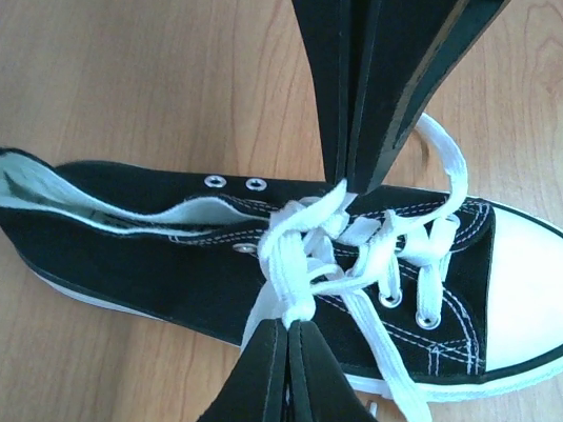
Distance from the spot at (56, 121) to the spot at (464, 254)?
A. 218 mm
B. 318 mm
A.
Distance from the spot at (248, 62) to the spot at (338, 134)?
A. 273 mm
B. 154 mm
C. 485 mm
B.
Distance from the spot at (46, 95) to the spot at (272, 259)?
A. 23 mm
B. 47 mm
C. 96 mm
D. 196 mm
D.
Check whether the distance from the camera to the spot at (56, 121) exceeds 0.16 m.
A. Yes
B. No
A.
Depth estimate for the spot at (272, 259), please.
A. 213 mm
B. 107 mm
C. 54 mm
B.
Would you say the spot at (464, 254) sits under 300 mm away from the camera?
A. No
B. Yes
B.
